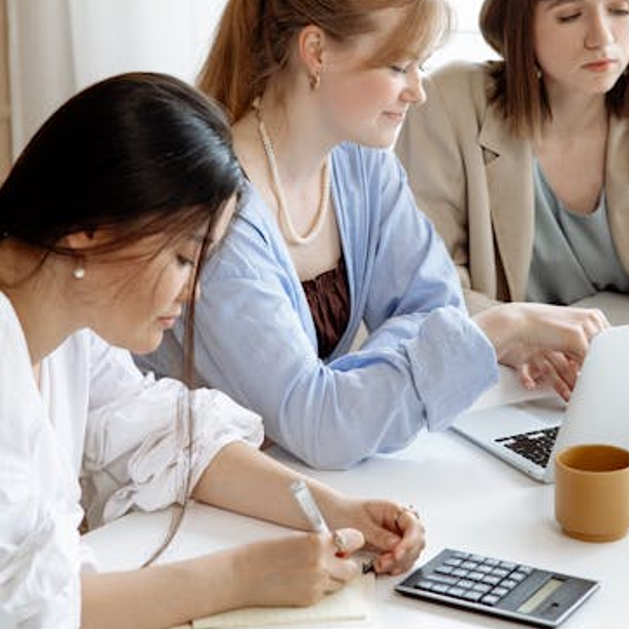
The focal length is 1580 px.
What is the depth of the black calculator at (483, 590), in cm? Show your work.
Edge pixels: (413, 570), (581, 607)
Real span ~ 14.4 cm
Span in pixels = sqrt((581 - 413)**2 + (607 - 570)**2) = 172 px
Distance from the camera = focal length * real span / span in pixels = 1580 * 14.4 / 172 = 132.3 cm
